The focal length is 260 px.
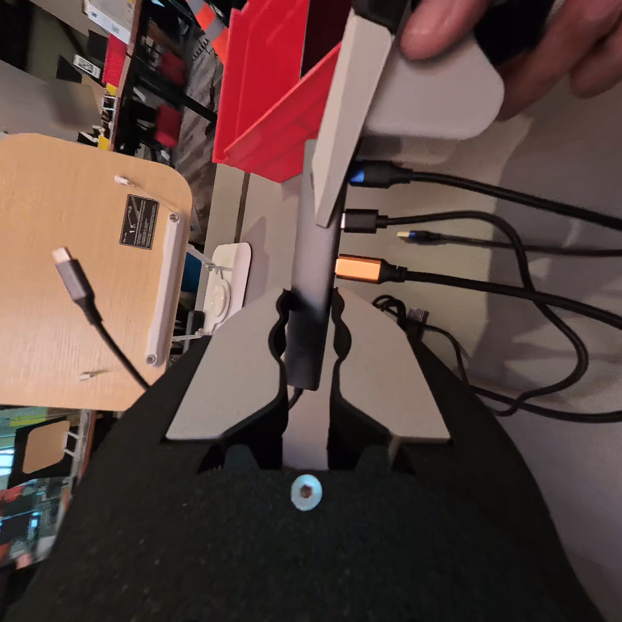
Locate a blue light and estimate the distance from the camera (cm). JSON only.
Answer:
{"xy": [358, 176], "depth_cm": 11.0}

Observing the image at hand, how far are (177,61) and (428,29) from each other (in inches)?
210.22

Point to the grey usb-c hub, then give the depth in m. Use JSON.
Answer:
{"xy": [313, 252], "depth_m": 0.121}

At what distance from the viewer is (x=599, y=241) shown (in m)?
0.153

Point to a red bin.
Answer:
(269, 101)

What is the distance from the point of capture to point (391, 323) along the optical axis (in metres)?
0.101

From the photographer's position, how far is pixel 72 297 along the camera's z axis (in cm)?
17.0

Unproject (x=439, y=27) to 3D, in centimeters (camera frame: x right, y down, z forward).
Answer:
(3.9, -8.6, 7.9)

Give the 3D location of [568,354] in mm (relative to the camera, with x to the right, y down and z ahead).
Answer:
(154, 26, 156)

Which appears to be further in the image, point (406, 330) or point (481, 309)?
point (406, 330)

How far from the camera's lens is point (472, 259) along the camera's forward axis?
200 millimetres

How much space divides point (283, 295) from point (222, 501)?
0.082 meters

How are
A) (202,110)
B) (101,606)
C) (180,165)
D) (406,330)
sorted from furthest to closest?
1. (180,165)
2. (202,110)
3. (406,330)
4. (101,606)

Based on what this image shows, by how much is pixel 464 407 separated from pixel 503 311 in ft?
0.491

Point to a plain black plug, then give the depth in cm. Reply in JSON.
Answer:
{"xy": [360, 220], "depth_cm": 11.1}

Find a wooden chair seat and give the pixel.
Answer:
(81,321)

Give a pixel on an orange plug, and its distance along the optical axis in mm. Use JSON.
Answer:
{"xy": [358, 269], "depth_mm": 118}

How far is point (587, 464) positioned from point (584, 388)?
0.136ft

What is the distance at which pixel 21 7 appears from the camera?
435.2cm

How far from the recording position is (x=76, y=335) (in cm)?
33.8

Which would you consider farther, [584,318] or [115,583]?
[584,318]

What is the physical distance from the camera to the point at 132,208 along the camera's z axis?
1.161 feet

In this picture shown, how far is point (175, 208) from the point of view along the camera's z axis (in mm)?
366
